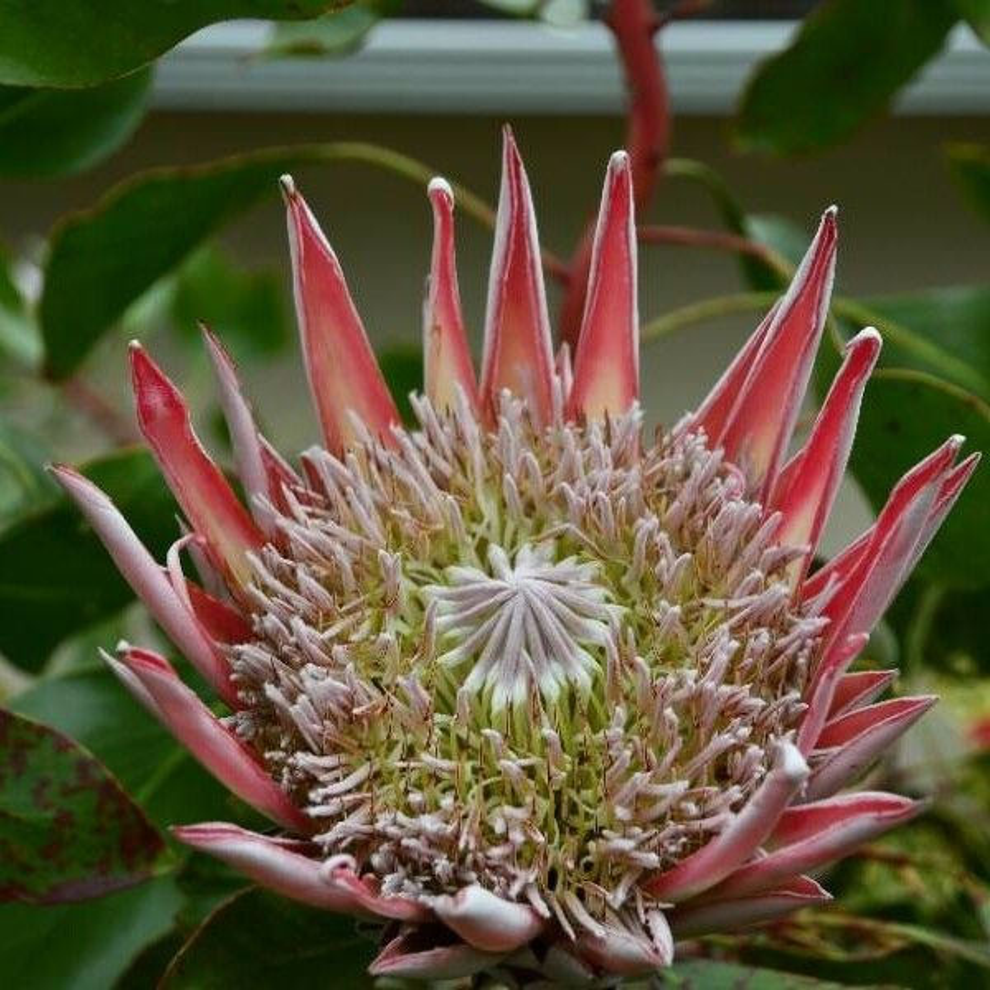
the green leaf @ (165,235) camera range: 21.0 inches
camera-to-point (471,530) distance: 16.5 inches
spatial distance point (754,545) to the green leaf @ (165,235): 7.4 inches
